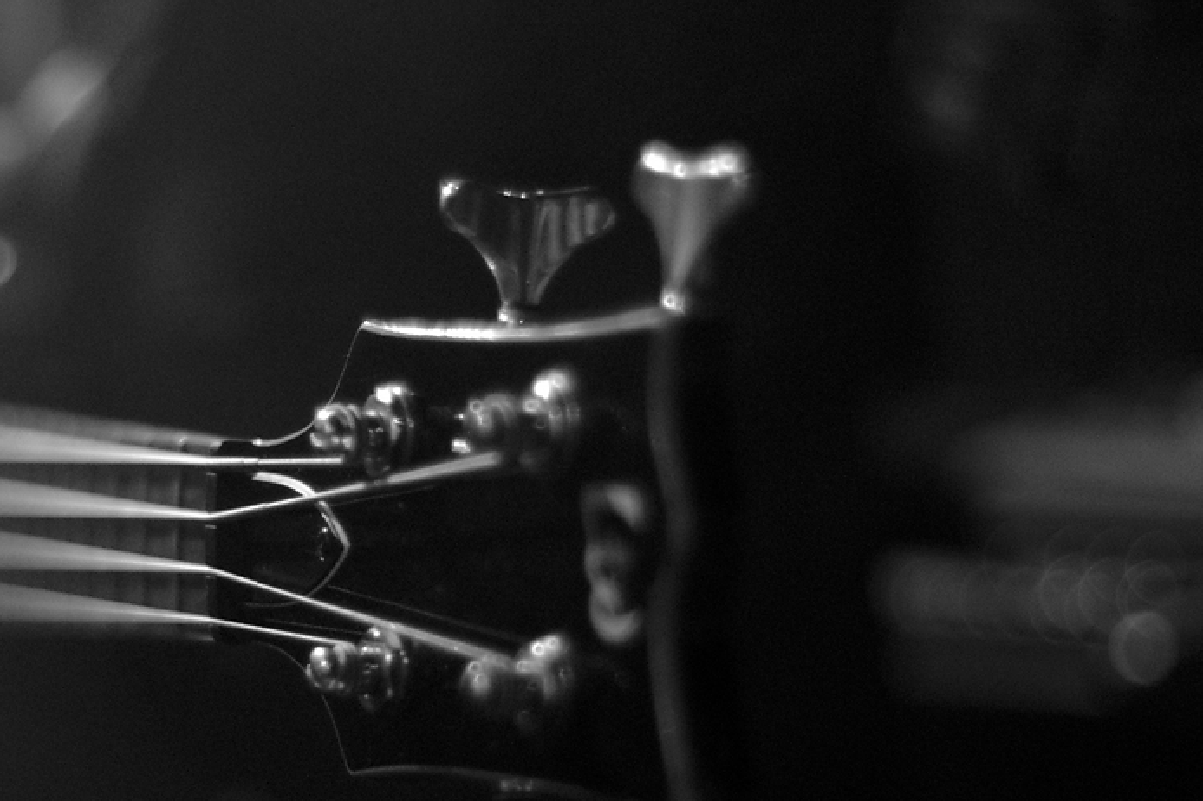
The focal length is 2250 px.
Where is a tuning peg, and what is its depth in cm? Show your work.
Location: (524, 234)
Opposite edges: (446, 222), (605, 233)
Apparent span = sqrt((605 - 446)^2 + (233 - 222)^2) = 159 px
Physical span ≈ 3.3 cm
Depth = focal length * physical span / apparent span = 2250 * 3.3 / 159 = 46.7 cm
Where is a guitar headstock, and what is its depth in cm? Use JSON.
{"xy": [529, 548], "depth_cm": 45.2}
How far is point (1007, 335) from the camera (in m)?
0.624
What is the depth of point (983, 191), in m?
0.587
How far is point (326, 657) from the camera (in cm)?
49.8
